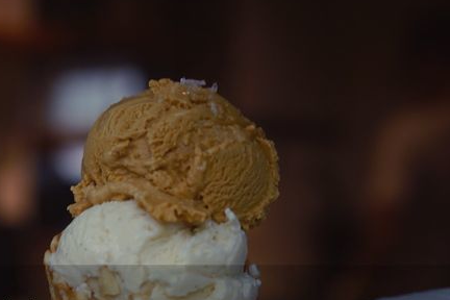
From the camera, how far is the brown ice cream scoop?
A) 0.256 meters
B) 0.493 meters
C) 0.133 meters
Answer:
B
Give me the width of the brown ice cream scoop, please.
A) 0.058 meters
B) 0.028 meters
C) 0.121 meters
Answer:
A
